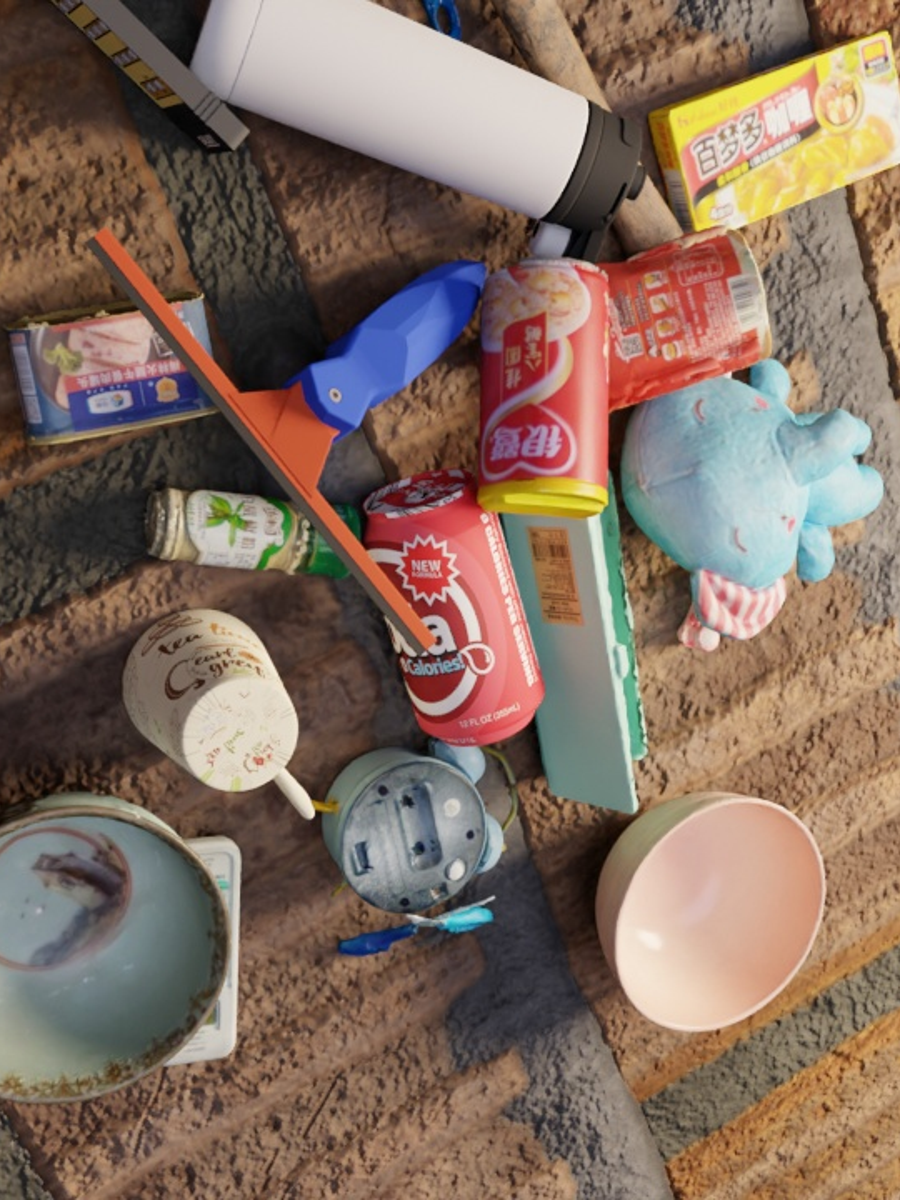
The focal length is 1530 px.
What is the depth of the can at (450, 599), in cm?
84.1
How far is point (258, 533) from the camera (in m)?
0.784
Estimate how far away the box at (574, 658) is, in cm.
87.2
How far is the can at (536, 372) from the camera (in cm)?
79.1
